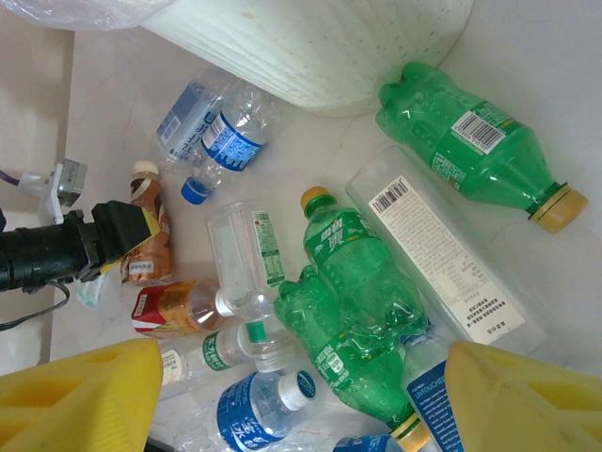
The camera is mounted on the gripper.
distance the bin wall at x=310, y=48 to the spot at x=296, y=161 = 164 mm
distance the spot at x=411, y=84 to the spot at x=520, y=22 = 103 mm
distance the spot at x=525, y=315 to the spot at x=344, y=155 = 208 mm
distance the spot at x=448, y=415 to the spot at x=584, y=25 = 291 mm
